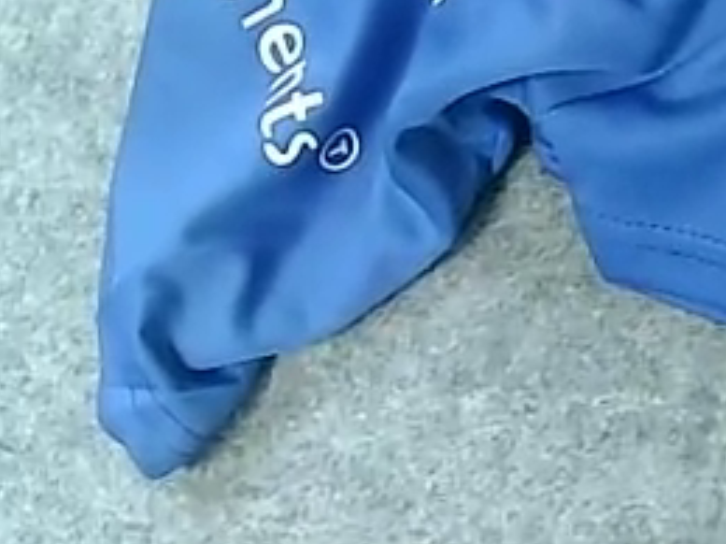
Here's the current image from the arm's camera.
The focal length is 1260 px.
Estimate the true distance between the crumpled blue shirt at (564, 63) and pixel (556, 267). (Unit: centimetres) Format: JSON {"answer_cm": 6}
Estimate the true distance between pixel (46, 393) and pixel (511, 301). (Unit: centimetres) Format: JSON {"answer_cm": 15}
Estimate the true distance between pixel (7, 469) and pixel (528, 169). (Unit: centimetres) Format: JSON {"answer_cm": 19}
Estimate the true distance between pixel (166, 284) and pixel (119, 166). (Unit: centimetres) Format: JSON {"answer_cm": 5}
